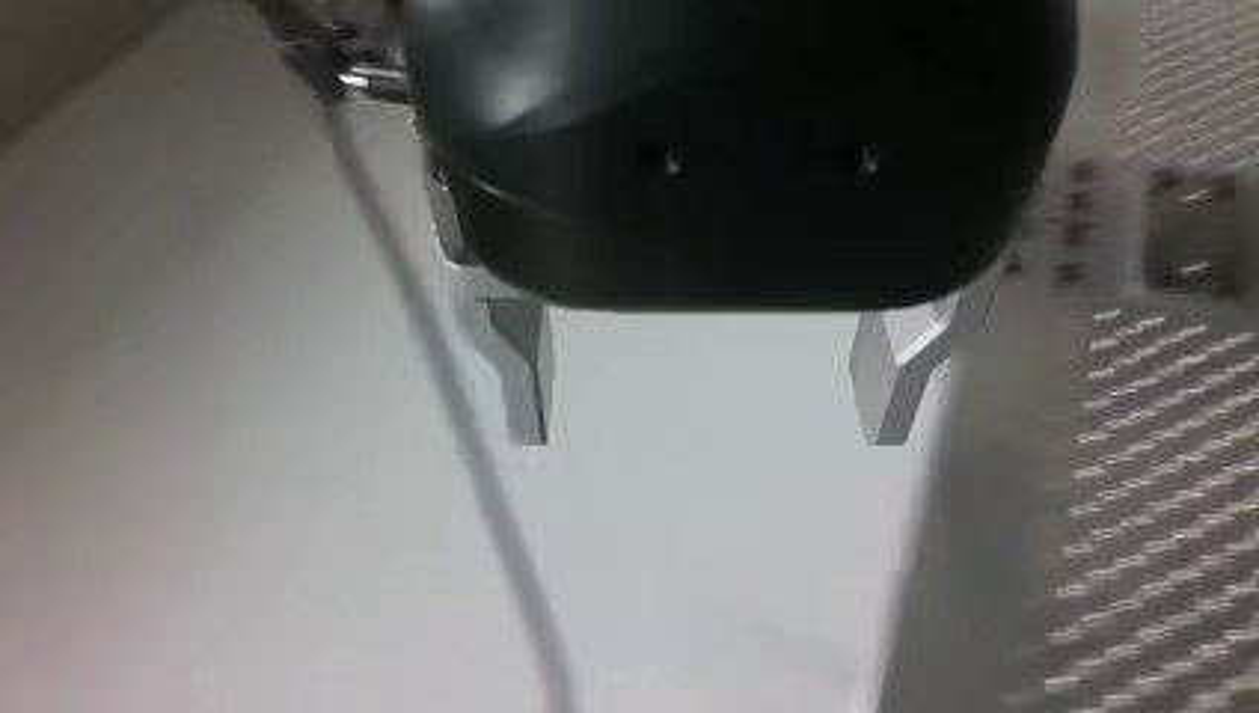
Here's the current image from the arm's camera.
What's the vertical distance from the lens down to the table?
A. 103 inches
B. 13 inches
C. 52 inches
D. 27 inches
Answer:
B. 13 inches
